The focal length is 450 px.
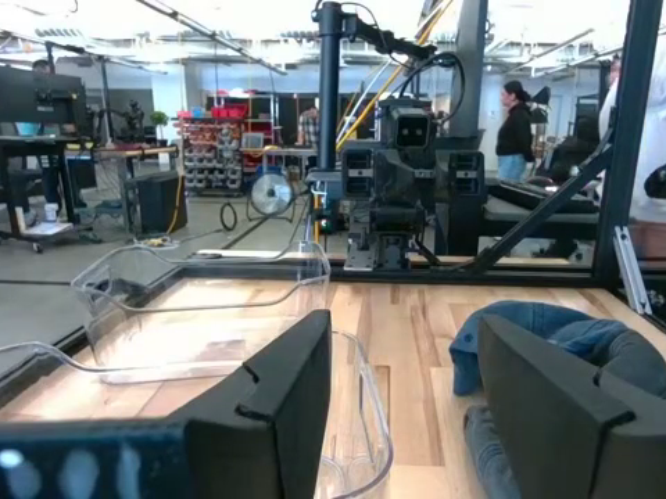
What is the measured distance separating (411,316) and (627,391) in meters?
0.528

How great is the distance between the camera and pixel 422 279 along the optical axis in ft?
2.377

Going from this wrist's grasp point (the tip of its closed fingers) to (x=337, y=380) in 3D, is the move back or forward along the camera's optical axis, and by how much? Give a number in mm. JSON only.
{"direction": "forward", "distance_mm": 336}

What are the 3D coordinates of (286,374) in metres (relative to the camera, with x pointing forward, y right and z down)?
(0.072, -0.007, 0.020)

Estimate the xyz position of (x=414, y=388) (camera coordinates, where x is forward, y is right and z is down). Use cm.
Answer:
(42.7, 7.9, 13.5)

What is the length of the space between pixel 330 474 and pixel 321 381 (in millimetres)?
279

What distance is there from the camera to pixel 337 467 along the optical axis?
32.7cm

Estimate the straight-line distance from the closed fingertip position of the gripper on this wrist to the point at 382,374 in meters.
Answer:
0.364

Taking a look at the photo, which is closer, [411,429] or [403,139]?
[411,429]

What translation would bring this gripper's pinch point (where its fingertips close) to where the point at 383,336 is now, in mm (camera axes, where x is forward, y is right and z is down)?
(424, 42, 83)

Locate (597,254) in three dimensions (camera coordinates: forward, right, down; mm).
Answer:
(693, 430, 8)

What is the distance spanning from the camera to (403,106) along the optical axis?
1.911 ft

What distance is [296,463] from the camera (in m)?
0.071

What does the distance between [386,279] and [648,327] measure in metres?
0.373

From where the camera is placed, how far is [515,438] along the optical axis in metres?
0.084

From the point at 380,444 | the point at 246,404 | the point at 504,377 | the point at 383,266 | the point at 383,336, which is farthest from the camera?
the point at 383,266

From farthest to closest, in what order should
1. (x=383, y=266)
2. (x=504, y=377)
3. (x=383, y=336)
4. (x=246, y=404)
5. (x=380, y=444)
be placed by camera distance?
(x=383, y=266) → (x=383, y=336) → (x=380, y=444) → (x=504, y=377) → (x=246, y=404)

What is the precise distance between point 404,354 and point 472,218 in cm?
61.6

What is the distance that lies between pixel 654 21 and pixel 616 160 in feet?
0.637

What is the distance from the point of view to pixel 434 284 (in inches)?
28.01

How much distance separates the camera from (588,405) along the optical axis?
0.063m

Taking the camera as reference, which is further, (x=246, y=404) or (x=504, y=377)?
(x=504, y=377)

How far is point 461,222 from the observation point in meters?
1.032

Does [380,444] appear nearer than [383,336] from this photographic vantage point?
Yes

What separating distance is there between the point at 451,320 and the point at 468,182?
0.653 ft

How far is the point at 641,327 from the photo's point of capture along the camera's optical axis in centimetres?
54.9

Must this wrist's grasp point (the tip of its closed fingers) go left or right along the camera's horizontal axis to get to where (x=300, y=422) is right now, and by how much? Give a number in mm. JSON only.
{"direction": "left", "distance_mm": 24}
